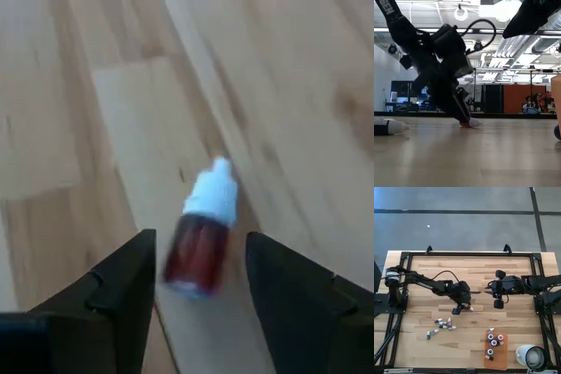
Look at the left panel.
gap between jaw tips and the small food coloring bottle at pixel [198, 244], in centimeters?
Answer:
about 0.6 cm
